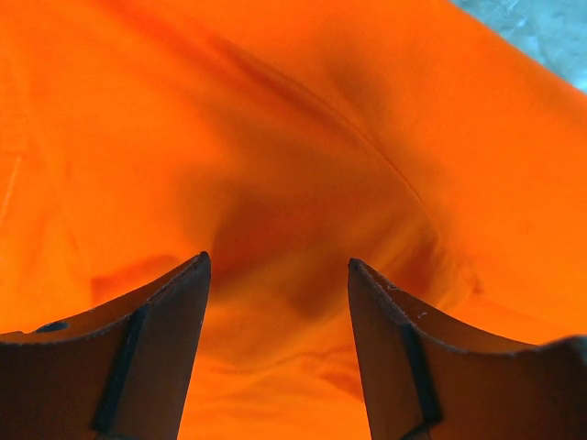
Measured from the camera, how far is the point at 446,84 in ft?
0.419

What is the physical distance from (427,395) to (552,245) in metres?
0.142

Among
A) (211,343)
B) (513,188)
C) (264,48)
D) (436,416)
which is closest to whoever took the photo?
(436,416)

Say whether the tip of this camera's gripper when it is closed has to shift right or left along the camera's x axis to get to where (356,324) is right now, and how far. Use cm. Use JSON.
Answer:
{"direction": "right", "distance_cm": 3.0}

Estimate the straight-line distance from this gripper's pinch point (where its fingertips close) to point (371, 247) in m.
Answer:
0.044

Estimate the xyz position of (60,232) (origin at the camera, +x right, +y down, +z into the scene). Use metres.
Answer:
(-0.102, 0.004, 0.156)

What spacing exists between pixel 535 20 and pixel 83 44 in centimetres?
15.9

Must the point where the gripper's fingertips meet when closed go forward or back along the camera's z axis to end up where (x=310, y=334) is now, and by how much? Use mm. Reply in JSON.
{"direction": "forward", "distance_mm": 28}

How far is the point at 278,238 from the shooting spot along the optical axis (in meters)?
0.159

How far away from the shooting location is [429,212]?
153 mm

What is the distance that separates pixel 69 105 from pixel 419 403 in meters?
0.145

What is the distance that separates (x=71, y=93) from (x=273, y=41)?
0.246 ft

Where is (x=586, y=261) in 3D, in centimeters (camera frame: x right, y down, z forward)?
(14.2, 1.9, 17.2)

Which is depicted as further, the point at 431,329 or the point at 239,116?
the point at 239,116

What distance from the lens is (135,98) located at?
0.129 m

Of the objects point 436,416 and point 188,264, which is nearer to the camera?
point 436,416

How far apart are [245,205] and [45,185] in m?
0.082

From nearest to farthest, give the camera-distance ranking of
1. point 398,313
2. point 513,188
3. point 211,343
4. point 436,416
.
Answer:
point 436,416, point 398,313, point 513,188, point 211,343

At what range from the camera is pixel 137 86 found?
12.7 cm

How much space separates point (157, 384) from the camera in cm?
9.6

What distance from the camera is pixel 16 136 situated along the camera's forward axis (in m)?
0.135

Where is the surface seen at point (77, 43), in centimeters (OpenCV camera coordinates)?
(-7.3, -6.1, 12.1)

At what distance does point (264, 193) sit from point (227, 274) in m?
0.043

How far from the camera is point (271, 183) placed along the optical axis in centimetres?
14.7

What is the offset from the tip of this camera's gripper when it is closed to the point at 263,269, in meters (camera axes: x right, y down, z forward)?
(-0.007, 0.004, 0.015)

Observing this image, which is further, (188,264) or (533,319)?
(533,319)

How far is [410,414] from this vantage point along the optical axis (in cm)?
7.2
